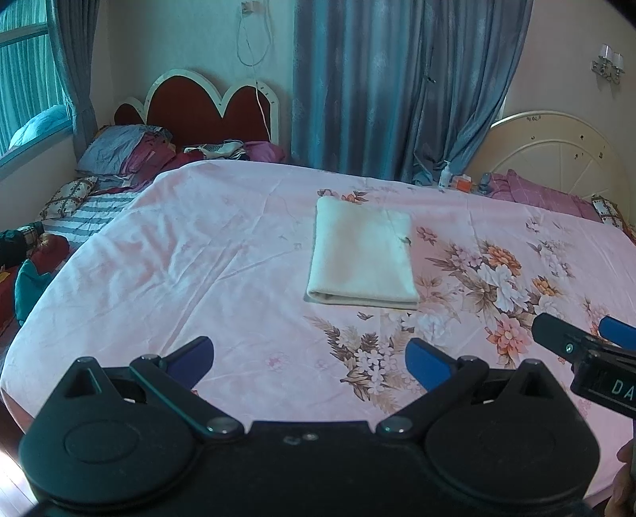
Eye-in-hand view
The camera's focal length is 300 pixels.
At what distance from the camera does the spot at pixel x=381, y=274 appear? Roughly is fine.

490 mm

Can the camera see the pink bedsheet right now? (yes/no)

yes

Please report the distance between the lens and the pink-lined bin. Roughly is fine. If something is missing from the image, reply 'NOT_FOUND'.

NOT_FOUND

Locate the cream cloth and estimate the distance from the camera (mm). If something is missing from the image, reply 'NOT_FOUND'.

x=362, y=259, 512 mm

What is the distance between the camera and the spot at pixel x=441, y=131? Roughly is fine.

1602 mm

